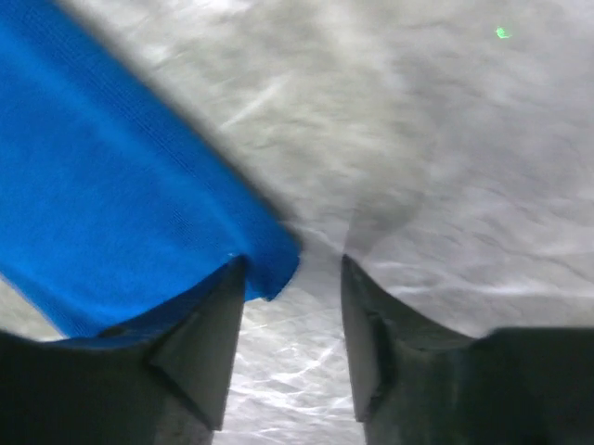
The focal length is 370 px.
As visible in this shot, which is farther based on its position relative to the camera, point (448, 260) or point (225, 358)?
point (448, 260)

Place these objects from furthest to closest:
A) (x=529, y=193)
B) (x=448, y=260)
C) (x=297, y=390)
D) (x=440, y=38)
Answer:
(x=297, y=390), (x=448, y=260), (x=529, y=193), (x=440, y=38)

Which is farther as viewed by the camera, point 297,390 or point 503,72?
point 297,390

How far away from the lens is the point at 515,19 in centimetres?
8.7

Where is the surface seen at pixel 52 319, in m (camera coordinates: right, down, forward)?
(-0.145, 0.057, 0.207)

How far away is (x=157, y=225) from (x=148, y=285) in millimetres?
42

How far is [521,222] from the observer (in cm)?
12.1

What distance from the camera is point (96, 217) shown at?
15.6 cm

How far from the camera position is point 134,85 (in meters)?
0.117

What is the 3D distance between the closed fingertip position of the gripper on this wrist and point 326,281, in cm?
1.9

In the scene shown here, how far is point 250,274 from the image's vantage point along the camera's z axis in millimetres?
160

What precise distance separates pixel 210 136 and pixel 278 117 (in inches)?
1.03

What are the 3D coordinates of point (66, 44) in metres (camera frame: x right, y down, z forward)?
(-0.074, -0.054, 0.111)

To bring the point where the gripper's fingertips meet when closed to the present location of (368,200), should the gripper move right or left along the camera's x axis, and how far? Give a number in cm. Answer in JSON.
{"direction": "right", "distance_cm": 2.8}

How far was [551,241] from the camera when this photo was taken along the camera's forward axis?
4.87 inches

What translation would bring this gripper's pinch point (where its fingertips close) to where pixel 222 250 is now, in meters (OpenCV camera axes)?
(-0.029, -0.006, 0.005)

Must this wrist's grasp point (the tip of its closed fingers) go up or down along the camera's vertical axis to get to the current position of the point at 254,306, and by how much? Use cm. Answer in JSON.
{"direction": "down", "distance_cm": 2.4}

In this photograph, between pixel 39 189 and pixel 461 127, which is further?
pixel 39 189

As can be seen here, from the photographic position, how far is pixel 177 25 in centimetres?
10.4

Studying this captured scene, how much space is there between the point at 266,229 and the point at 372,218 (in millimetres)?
41

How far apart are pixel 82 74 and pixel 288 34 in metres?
0.069

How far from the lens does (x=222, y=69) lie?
0.109 meters

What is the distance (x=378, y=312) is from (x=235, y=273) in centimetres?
6.0

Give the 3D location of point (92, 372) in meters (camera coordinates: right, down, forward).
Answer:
(-0.028, 0.020, 0.047)

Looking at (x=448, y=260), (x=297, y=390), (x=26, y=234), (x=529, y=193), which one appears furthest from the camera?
(x=297, y=390)

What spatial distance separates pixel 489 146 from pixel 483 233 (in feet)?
0.110

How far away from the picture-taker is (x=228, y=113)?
4.65 inches
